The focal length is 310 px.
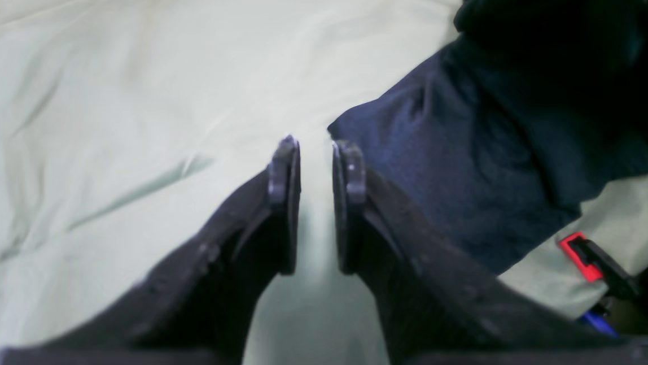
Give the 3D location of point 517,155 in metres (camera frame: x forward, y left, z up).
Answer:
(0.237, -0.149, 0.021)

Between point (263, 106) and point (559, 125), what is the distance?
0.237 meters

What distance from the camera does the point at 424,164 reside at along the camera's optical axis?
23.6cm

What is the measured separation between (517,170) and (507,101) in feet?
0.189

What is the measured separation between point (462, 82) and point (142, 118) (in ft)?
0.896

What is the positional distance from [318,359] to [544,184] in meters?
0.206

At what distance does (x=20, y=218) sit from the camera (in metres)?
0.228

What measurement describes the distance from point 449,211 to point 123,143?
0.262 m

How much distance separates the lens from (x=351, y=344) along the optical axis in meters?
0.202

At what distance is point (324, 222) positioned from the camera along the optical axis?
0.226 metres

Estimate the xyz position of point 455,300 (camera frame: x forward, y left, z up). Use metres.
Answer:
(0.054, -0.023, -0.021)

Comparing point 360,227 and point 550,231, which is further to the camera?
point 550,231

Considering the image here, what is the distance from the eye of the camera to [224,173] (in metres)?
0.240

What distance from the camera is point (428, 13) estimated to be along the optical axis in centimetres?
30.3

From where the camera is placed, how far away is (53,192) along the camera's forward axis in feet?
0.772

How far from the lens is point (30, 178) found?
0.785ft

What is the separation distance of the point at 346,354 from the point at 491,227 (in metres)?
0.133

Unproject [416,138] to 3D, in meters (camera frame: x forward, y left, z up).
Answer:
(0.245, -0.073, 0.035)

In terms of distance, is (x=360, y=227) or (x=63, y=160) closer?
(x=360, y=227)

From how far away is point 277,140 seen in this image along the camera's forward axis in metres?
0.251

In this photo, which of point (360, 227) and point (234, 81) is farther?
point (234, 81)
